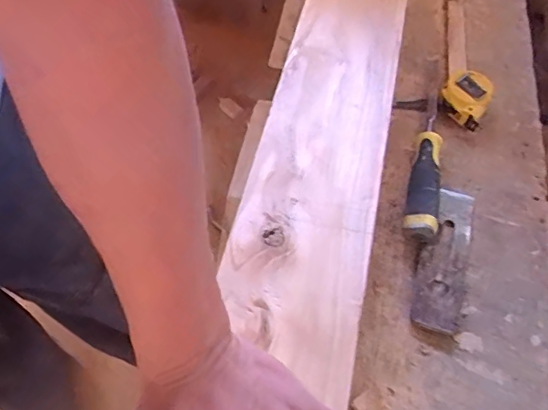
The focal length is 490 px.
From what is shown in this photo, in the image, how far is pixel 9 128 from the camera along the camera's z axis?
0.51m

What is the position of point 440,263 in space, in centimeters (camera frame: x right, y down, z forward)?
(16.1, 5.6, 46.6)

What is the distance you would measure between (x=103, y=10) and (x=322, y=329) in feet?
0.82

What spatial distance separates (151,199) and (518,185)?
0.42m

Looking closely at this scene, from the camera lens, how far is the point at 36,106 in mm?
225

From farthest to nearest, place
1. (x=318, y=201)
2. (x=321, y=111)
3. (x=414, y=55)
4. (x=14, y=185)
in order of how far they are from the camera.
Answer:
(x=414, y=55) → (x=14, y=185) → (x=321, y=111) → (x=318, y=201)

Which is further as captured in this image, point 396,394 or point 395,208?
point 395,208

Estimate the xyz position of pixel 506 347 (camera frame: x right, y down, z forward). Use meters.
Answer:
(0.205, 0.126, 0.424)

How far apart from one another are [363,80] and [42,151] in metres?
0.34

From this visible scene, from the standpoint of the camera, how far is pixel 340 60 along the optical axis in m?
0.51

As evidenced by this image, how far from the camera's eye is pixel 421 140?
533 millimetres

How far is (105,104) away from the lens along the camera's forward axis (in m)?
0.22

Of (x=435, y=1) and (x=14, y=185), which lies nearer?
(x=14, y=185)

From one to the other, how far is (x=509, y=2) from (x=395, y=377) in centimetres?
59.9

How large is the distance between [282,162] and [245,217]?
0.213 ft

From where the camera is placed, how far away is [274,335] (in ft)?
1.16

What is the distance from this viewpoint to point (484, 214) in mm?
500

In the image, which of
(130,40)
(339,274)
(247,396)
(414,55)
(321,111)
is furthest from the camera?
(414,55)

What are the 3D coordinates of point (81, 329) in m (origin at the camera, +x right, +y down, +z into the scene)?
(-0.341, 0.222, 0.875)

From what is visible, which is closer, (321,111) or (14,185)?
(321,111)

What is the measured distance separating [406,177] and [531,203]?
0.14m

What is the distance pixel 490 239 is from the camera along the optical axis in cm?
48.9

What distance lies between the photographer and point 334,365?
0.33 meters
